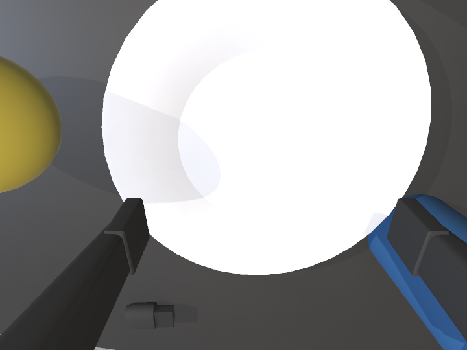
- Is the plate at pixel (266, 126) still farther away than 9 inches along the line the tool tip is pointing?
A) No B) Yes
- A
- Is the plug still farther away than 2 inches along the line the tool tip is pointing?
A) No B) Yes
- B
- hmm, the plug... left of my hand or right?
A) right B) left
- B
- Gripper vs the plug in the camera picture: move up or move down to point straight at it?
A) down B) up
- A
